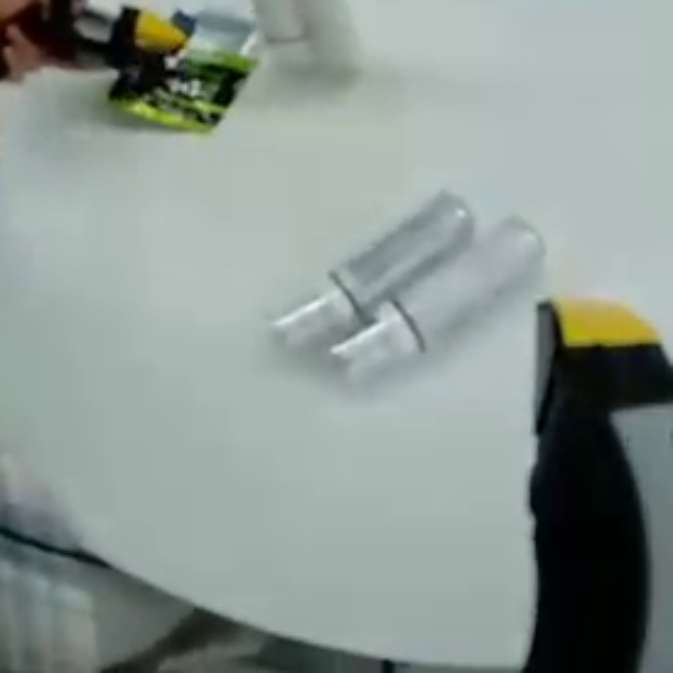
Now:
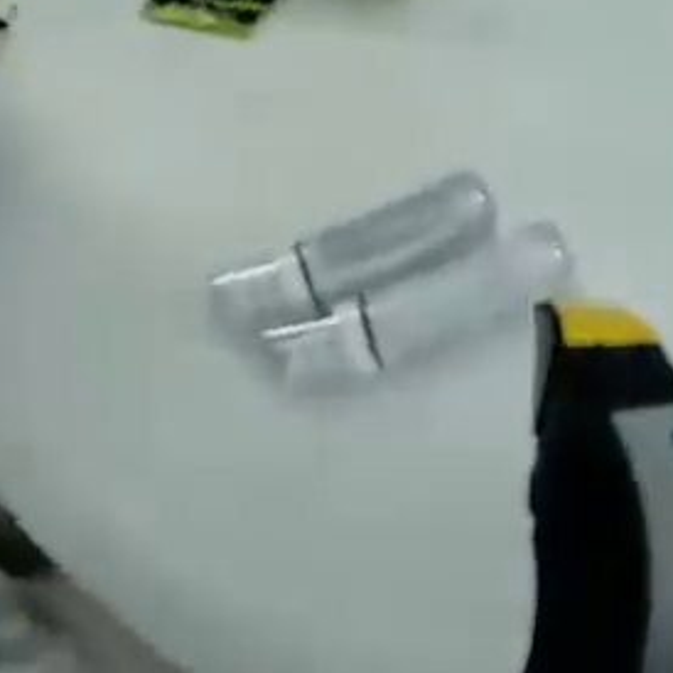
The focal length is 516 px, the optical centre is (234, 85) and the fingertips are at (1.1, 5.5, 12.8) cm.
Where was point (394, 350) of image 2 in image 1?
[430, 333]
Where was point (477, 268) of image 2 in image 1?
[474, 263]
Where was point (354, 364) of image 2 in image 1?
[403, 353]
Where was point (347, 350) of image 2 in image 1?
[397, 340]
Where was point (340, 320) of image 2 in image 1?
[387, 324]
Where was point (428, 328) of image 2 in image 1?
[449, 310]
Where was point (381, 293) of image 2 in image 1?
[410, 294]
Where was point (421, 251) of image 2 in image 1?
[427, 256]
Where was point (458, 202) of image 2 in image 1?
[445, 219]
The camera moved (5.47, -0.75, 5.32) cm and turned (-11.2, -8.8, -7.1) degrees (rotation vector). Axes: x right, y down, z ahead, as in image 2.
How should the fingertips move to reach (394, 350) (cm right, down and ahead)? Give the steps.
Match in image 1: (430, 333)
Lens distortion: too large to triangulate
Estimated depth ~ 16.4 cm
Right of the camera ~ 5.8 cm
Down from the camera ~ 9.7 cm
Offset = (right, down, depth) - fingertips = (5.8, 9.7, 16.4) - (1.1, 5.5, 12.8) = (4.7, 4.2, 3.6) cm
Between the fingers? no
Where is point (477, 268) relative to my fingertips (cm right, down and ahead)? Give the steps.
Match in image 1: (474, 263)
Lens distortion: too large to triangulate
Estimated depth ~ 16.5 cm
Right of the camera ~ 8.9 cm
Down from the camera ~ 6.7 cm
Offset = (right, down, depth) - fingertips = (8.9, 6.7, 16.5) - (1.1, 5.5, 12.8) = (7.8, 1.2, 3.7) cm
Between the fingers? no
